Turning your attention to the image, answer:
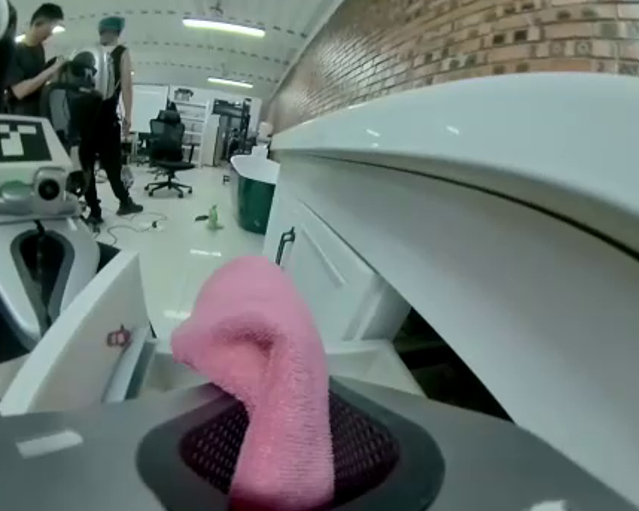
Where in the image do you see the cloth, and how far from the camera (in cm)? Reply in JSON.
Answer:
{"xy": [270, 377], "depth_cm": 6.7}

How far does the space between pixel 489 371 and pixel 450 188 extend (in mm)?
112

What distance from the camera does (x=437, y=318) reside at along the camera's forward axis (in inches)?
5.48

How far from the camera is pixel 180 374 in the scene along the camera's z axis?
0.15 m

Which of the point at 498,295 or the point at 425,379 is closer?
the point at 498,295

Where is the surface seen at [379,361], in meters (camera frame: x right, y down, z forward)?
(0.063, 0.109, 0.218)

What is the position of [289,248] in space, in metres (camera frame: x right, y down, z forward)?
(-0.065, -0.017, 0.491)

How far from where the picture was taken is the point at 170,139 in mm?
2413

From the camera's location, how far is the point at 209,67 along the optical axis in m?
3.44

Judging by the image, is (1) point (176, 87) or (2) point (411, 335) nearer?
(2) point (411, 335)

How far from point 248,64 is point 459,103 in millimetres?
5399

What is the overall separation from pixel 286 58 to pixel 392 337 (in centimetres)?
544.5

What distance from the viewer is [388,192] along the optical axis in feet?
0.66

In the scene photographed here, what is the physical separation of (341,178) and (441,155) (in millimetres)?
197

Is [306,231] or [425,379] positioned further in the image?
[306,231]

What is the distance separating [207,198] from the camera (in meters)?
2.57

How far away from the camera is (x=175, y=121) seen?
2393 mm

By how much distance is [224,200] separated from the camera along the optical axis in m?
2.68
